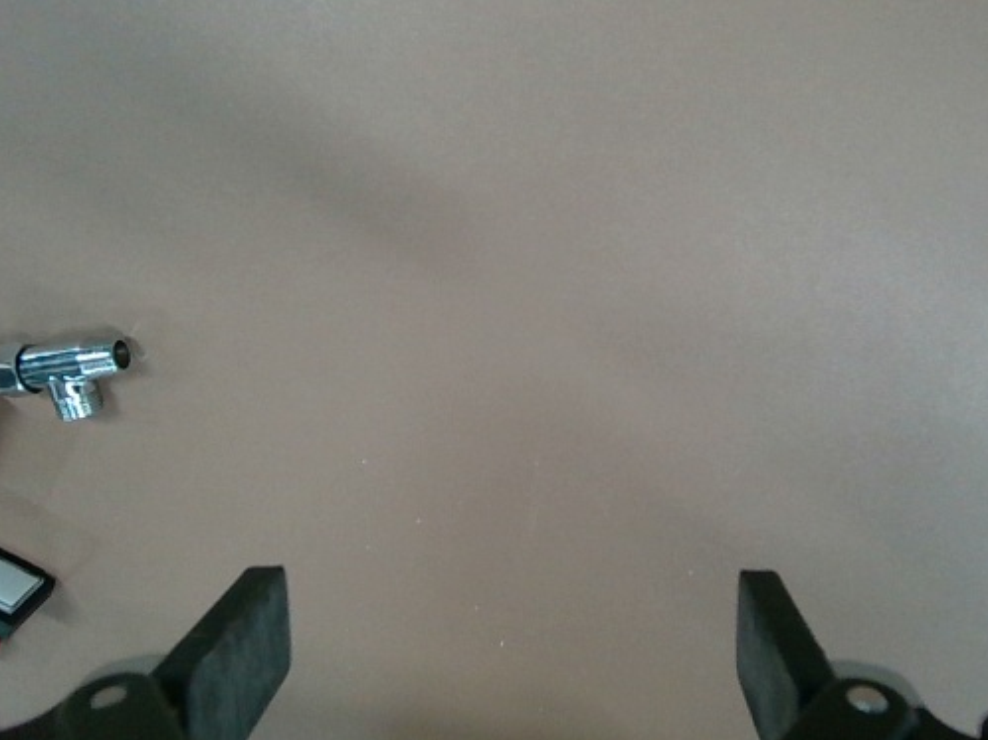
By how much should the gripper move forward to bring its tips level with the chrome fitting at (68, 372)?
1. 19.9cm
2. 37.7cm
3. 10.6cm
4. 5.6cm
1
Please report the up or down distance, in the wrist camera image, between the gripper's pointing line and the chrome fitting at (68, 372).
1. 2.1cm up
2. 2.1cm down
1
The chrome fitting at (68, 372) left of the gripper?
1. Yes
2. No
1
